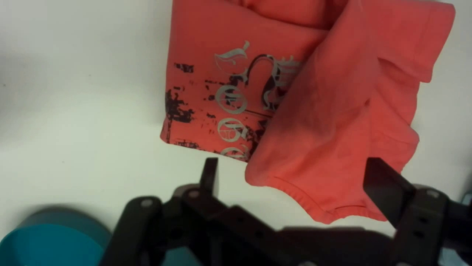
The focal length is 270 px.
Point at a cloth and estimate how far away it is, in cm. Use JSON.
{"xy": [336, 56], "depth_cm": 18.9}
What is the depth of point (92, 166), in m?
0.28
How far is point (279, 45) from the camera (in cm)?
19.4
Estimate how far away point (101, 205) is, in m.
0.29
